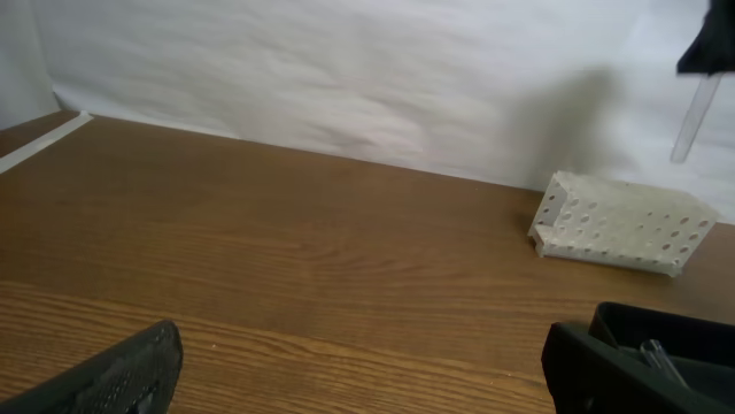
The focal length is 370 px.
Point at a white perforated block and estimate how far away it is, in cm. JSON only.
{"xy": [609, 222], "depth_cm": 44.2}
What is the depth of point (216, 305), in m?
0.324
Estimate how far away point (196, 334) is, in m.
0.297
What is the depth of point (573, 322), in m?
0.369
